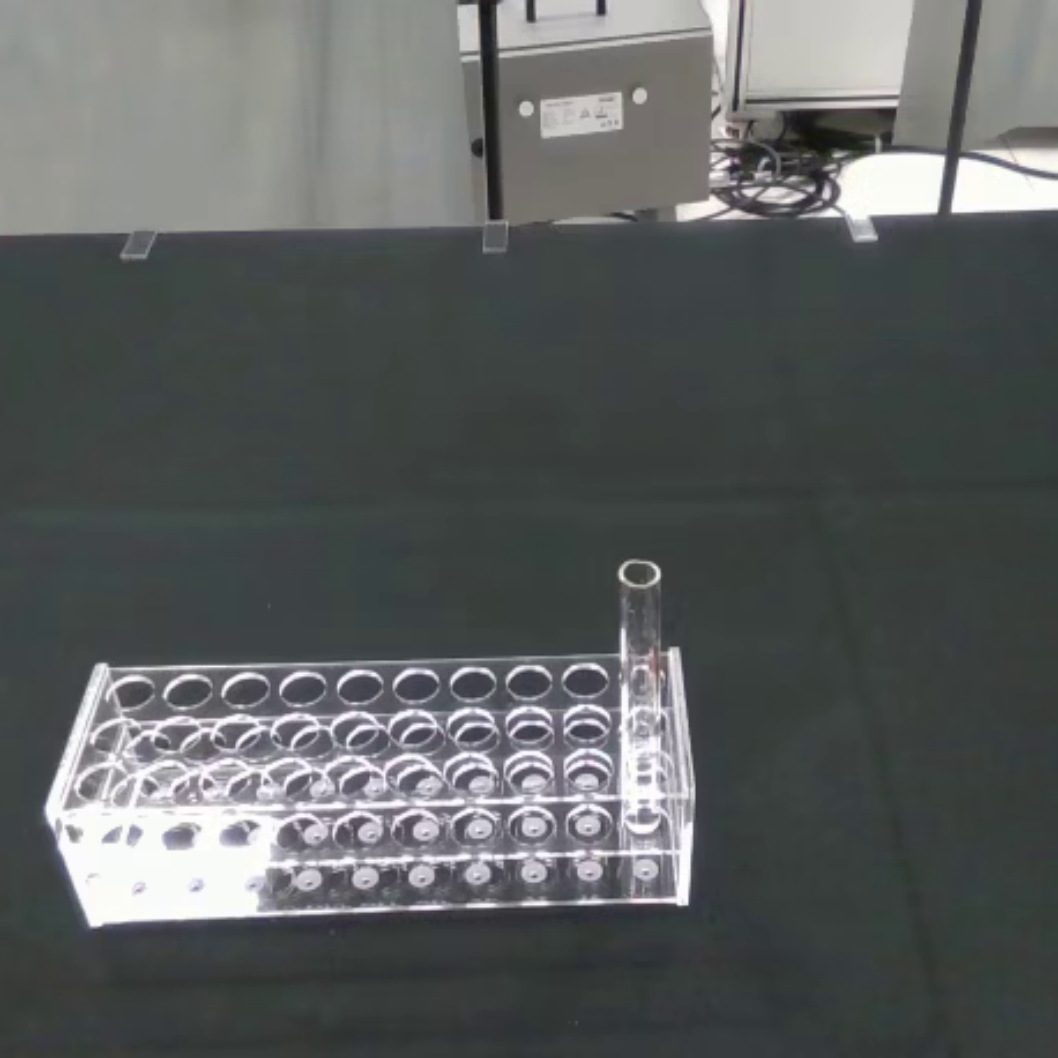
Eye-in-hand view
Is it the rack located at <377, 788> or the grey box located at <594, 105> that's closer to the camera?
The rack
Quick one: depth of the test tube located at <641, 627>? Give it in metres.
Approximately 0.545 metres
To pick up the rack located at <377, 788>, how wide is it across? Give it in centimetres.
Approximately 10.3 centimetres
